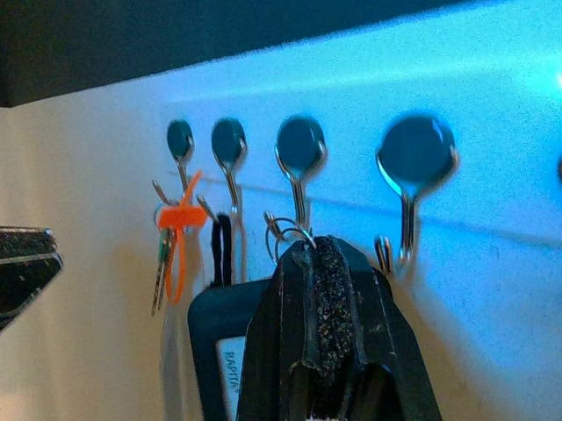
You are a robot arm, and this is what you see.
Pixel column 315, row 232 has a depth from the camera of 121 mm.
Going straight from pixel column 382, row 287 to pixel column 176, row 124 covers 135 mm.
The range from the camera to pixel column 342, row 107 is 112 mm.
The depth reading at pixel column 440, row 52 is 91 mm.
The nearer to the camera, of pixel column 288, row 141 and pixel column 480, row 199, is pixel column 480, row 199.
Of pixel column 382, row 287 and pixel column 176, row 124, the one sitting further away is pixel column 176, row 124.
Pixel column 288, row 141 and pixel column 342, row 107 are 22 mm apart.
